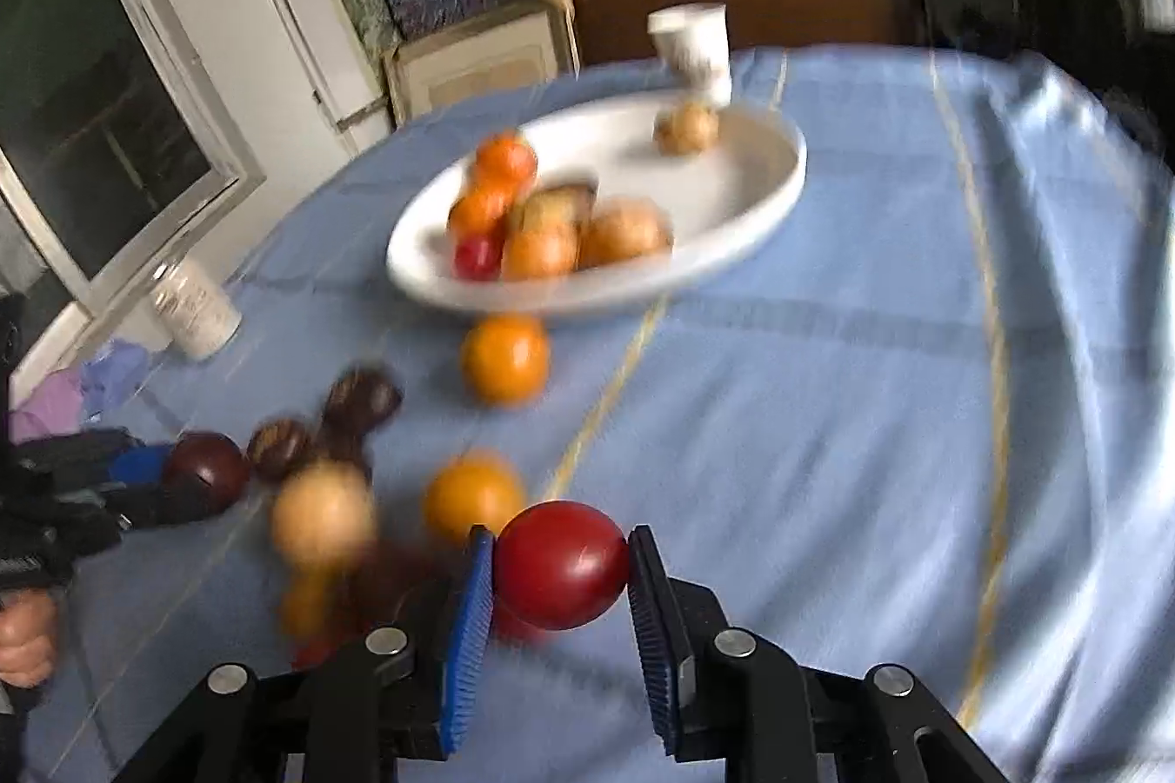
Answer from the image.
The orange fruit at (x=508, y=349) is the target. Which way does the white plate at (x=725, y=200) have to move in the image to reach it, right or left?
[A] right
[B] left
[B] left
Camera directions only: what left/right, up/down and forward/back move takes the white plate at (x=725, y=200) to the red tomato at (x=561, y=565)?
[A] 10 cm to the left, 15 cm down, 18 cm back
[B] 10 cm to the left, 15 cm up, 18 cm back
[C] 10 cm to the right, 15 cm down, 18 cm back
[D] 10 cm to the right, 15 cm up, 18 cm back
[A] 10 cm to the left, 15 cm down, 18 cm back
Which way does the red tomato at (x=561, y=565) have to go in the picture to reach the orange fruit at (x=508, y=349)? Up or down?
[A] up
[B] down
[A] up
